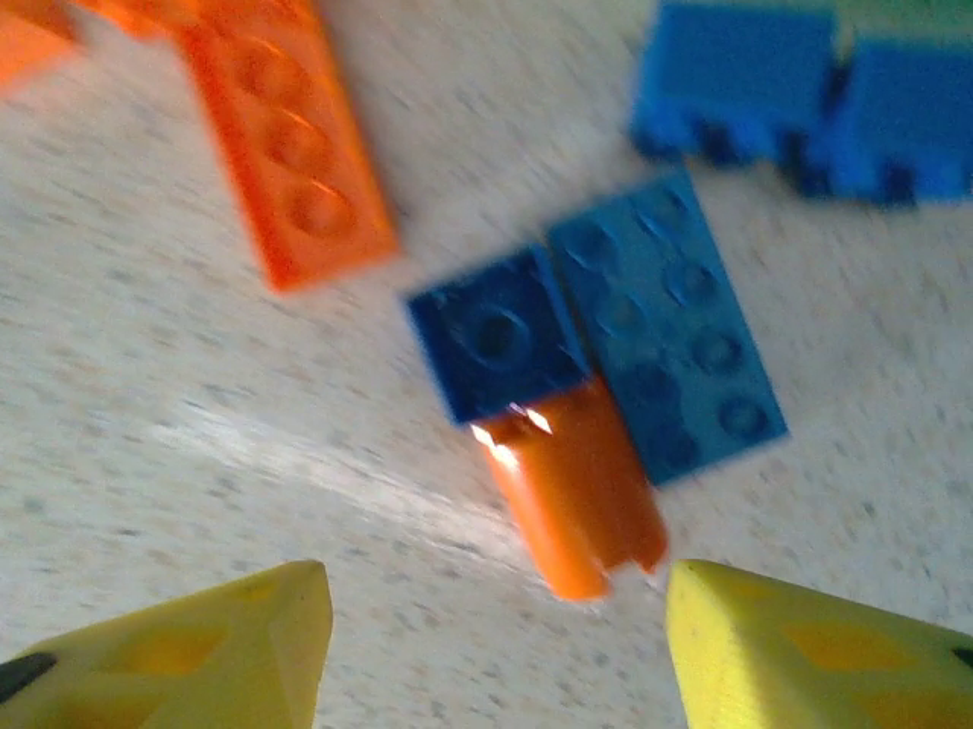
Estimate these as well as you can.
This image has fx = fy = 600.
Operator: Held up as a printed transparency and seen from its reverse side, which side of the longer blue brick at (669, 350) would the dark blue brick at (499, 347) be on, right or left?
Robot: right
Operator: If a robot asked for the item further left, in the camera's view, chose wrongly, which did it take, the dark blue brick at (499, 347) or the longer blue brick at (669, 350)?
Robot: the longer blue brick
